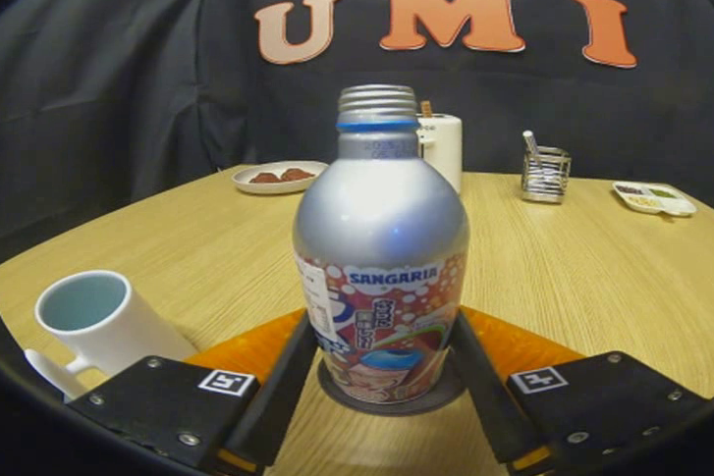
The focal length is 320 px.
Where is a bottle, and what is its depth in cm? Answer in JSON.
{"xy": [381, 232], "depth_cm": 9.8}
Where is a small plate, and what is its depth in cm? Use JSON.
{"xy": [259, 187], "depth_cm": 62.2}
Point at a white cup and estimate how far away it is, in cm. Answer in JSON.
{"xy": [442, 127], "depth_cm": 53.3}
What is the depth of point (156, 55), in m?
0.817
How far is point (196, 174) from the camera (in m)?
1.034
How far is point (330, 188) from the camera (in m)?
0.109
